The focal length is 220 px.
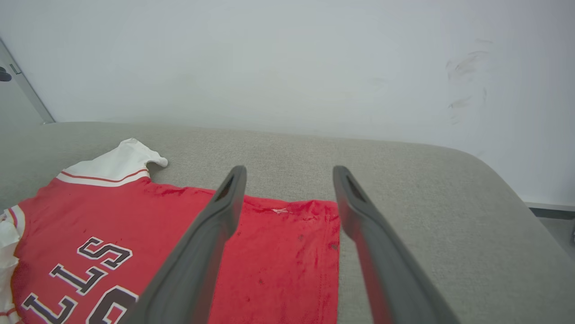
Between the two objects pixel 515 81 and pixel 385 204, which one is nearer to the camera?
pixel 385 204

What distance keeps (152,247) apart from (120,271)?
37 mm

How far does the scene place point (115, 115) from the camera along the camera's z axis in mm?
794

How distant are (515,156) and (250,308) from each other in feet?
2.65

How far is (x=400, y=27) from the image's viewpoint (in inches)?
19.02

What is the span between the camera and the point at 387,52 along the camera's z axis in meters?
0.52

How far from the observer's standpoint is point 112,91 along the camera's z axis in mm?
734

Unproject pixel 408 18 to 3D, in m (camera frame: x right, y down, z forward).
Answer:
(0.268, -0.307, 0.471)

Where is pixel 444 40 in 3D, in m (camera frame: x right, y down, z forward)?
(0.356, -0.267, 0.481)

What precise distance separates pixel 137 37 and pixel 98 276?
640mm

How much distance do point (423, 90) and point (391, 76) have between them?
0.09m

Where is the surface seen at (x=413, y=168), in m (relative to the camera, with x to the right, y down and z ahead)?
(0.216, 0.016, 0.372)

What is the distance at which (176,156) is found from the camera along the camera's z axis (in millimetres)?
404

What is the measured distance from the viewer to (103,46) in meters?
0.64

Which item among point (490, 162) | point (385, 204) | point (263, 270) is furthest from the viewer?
point (490, 162)

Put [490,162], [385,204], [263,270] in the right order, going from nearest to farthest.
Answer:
[263,270] < [385,204] < [490,162]

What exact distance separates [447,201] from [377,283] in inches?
12.68

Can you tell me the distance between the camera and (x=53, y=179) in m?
0.34

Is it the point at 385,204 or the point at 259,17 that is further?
the point at 259,17

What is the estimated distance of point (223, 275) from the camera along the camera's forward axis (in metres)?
0.23

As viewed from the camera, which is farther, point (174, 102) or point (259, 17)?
point (174, 102)

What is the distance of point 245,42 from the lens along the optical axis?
561 mm
